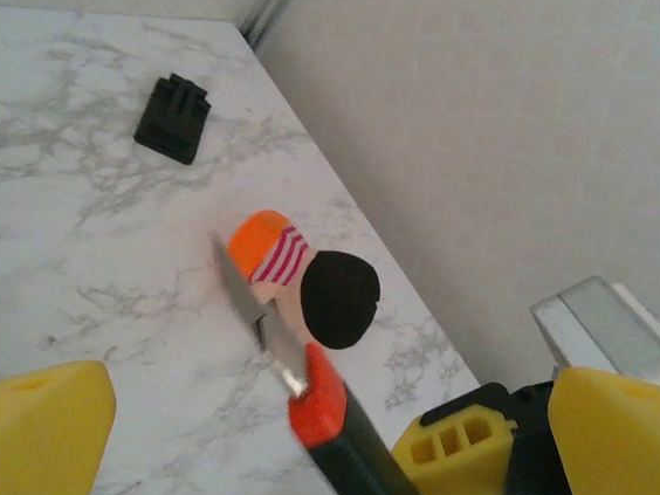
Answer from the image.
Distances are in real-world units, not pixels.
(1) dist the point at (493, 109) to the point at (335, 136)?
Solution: Approx. 26.1 cm.
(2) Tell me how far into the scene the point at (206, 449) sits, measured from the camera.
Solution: Approx. 39.7 cm.
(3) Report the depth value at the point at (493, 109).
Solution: Approx. 60.0 cm.
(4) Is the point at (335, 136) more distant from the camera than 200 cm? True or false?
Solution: False.
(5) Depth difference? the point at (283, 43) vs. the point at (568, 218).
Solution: Approx. 17.7 cm.
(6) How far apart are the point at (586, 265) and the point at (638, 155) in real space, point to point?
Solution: Approx. 14.8 cm.
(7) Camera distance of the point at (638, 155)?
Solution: Approx. 52.1 cm.
